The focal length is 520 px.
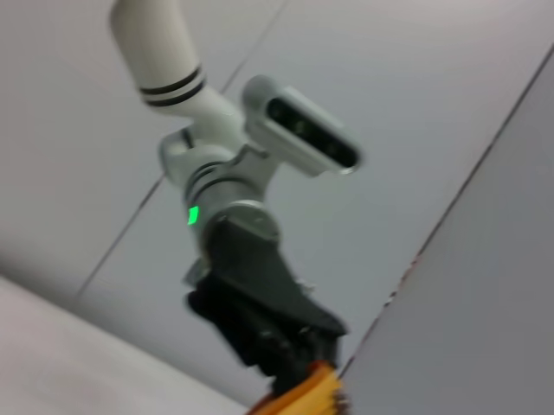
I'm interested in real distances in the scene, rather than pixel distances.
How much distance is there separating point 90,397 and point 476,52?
0.77 metres

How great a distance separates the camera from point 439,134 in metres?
0.89

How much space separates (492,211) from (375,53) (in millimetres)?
322

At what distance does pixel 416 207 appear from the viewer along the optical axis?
0.91 m

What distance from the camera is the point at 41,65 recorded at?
2.342ft

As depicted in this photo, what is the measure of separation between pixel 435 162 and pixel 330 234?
222mm

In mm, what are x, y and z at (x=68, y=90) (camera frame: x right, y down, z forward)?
(-295, -163, 728)

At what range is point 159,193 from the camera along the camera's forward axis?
78.7 centimetres

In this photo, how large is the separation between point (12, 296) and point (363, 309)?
54.8cm

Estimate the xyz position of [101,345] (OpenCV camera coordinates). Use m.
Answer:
(-0.252, 0.190, 0.735)

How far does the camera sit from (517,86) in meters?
0.91

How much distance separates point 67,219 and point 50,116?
0.481 feet

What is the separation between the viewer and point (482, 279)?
0.82 meters

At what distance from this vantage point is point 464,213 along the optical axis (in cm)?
91.3

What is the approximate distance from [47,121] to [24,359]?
0.32m

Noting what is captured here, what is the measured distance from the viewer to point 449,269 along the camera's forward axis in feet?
2.87

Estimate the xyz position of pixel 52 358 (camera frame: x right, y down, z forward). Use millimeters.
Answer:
(-270, 176, 621)

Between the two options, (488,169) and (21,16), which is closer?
(21,16)

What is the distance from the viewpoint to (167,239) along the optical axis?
804 mm

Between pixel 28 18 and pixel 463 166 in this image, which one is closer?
pixel 28 18

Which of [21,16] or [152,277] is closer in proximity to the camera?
[21,16]
